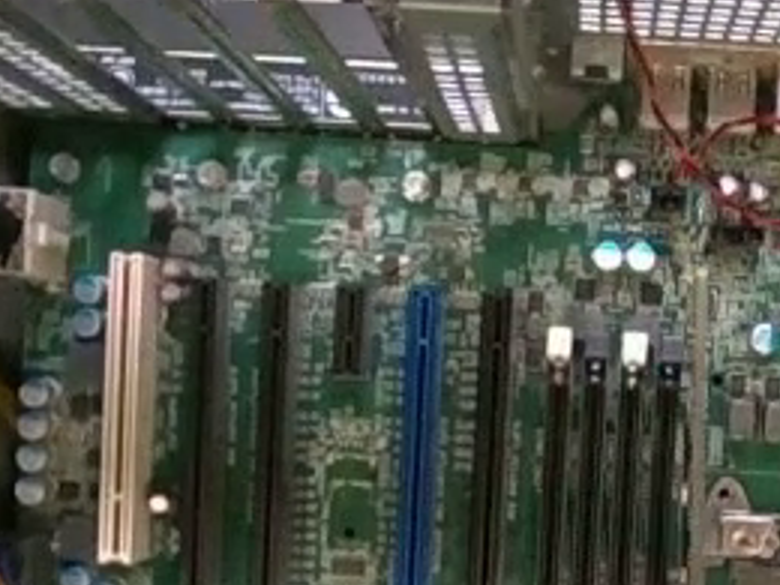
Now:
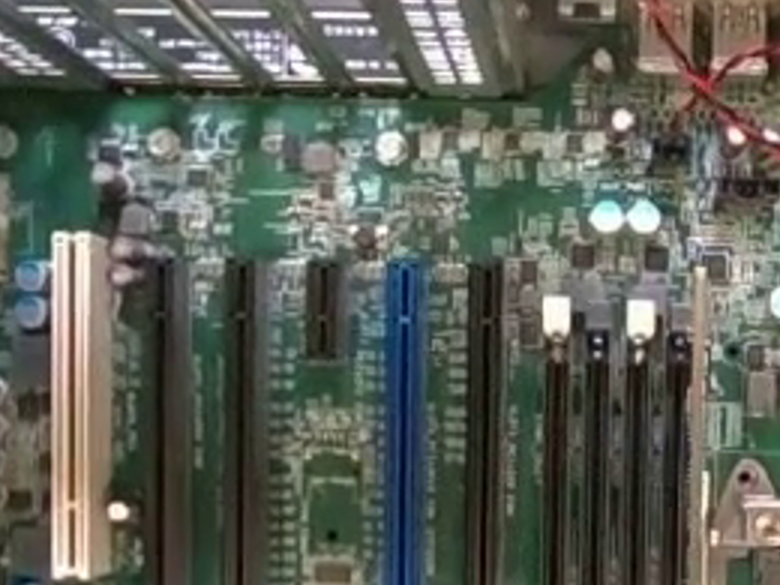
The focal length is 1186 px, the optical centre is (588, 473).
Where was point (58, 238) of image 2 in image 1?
[115, 257]
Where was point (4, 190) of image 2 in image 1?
[66, 211]
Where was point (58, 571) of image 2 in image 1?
[103, 556]
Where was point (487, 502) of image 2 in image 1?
[491, 507]
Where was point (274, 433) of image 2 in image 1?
[301, 439]
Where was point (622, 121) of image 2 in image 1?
[624, 170]
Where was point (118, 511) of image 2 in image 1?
[158, 503]
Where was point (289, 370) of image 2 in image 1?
[316, 382]
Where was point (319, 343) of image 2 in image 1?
[345, 359]
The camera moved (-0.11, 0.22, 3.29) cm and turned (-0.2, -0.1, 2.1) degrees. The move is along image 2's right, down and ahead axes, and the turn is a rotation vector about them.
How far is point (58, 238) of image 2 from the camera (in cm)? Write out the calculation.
Match in image 1: (115, 257)
Lens distortion: small
Without the rotation = (115, 257) rotated by (0.2, 0.1, -2.1) degrees = (109, 270)
Disparity in x = 109 − 58 = 51 px
Pixels from centre = 109 − 588 = -479 px
Depth = (focal length × move right − pixels from centre × move ahead) / disparity = (1186 × (-0.11) − (-479) × 3.29) / 51 = (-130.46 − (-1575.91)) / 51 = 1445.45 / 51 = 28.3 cm
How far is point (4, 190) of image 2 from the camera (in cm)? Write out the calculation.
Match in image 1: (66, 211)
Lens distortion: small
Without the rotation = (66, 211) rotated by (0.2, 0.1, -2.1) degrees = (59, 226)
Disparity in x = 59 − 4 = 55 px
Pixels from centre = 59 − 588 = -529 px
Depth = (focal length × move right − pixels from centre × move ahead) / disparity = (1186 × (-0.11) − (-529) × 3.29) / 55 = (-130.46 − (-1740.41)) / 55 = 1609.95 / 55 = 29.3 cm
